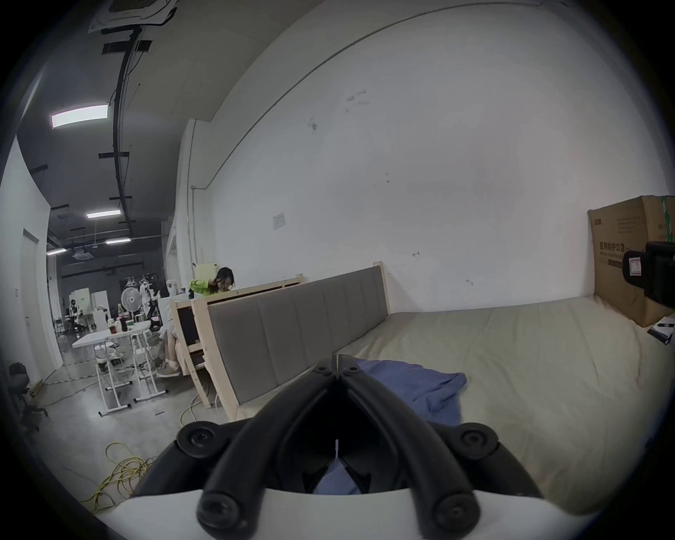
Operator: Range to point column 475, row 150 in mm?
Robot: Roughly 911 mm.
Operator: Range to point column 295, row 215 in mm?
Robot: Roughly 1959 mm.
Operator: Range to point column 451, row 314 in mm?
Robot: Roughly 1058 mm.
